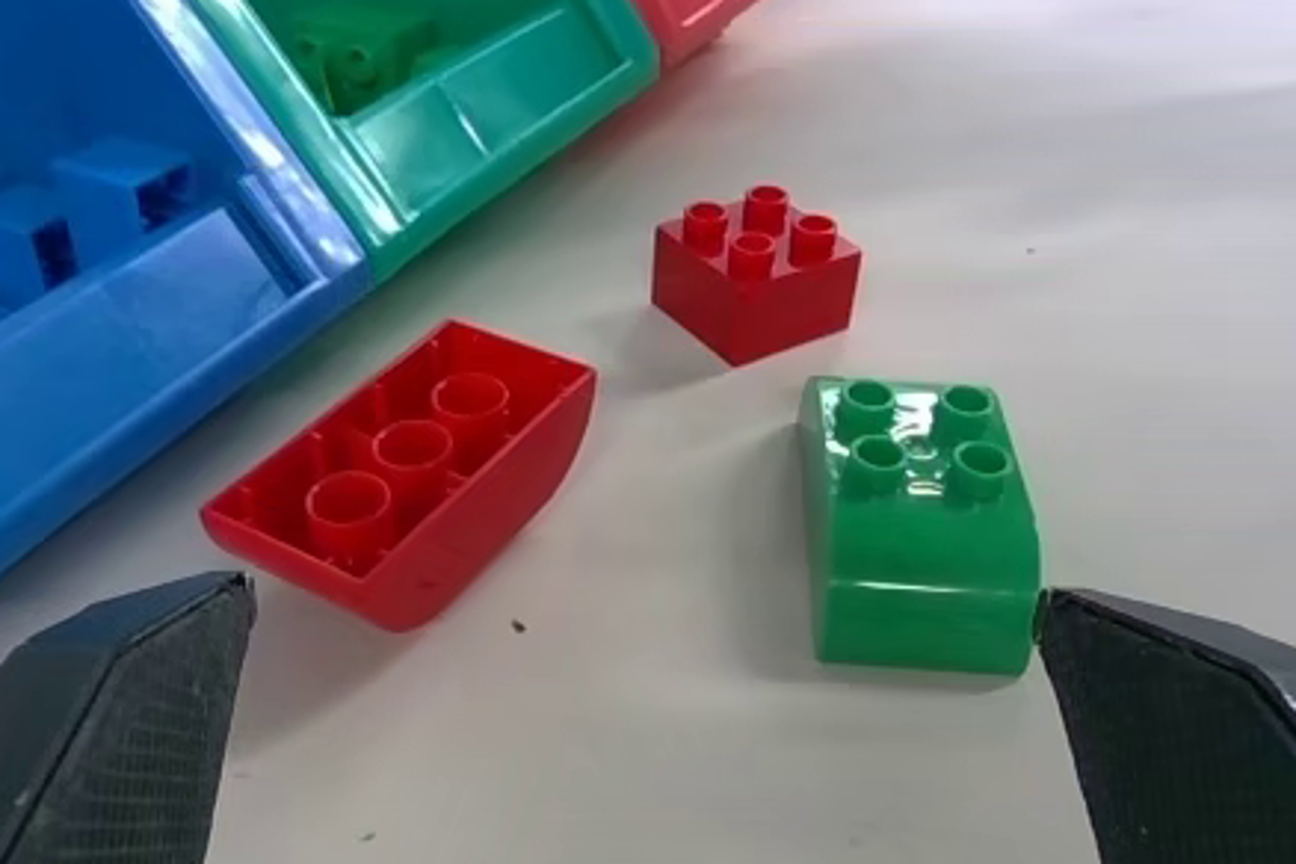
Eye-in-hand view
Is the breadth of the square red block at <758, 276> smaller than 3 centimetres? (Y/N)
Answer:
N
Depth to the smooth blue block at <128, 187>, please.
Answer:
roughly 19.2 centimetres
Estimate how far from the lens the square red block at <758, 276> is.
Answer:
roughly 23.0 centimetres
